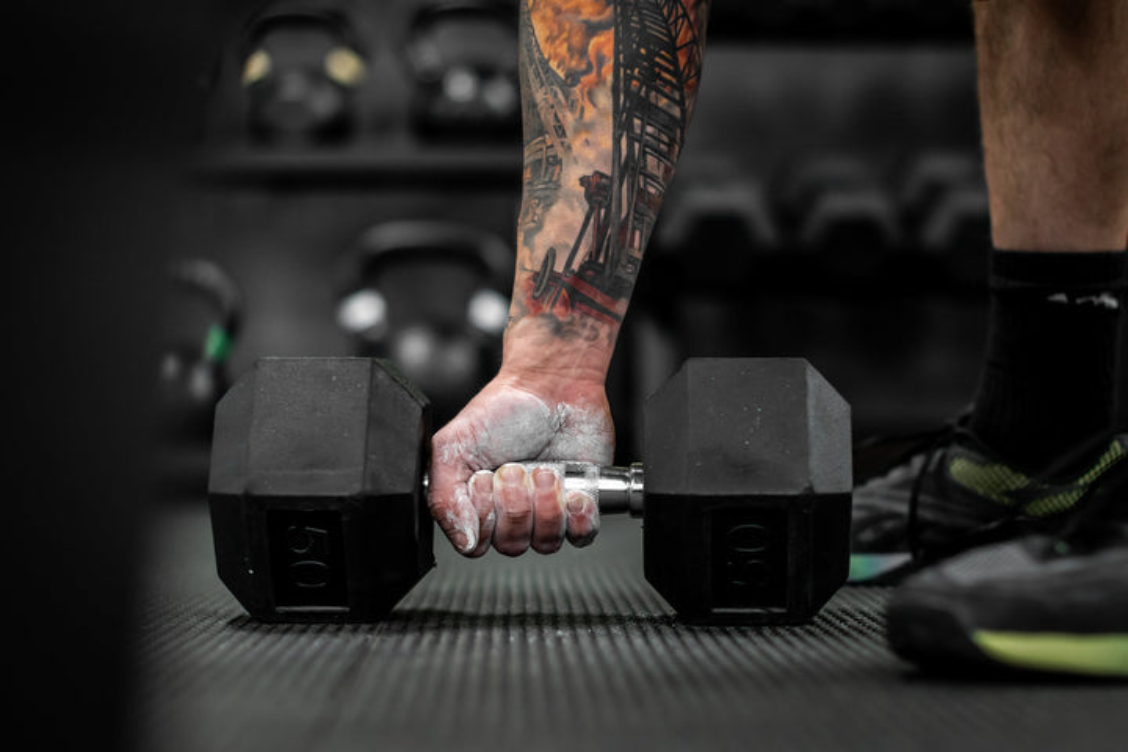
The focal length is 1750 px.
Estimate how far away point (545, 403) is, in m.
1.092
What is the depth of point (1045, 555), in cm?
91.1
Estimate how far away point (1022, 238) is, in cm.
124.5
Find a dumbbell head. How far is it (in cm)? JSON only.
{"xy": [746, 491], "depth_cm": 100.9}
